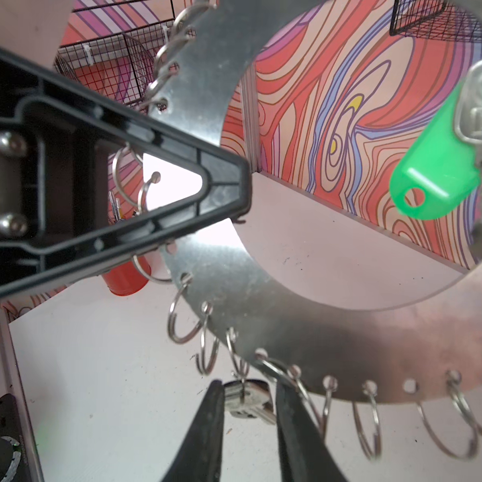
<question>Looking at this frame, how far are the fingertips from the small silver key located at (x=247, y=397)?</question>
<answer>5 millimeters</answer>
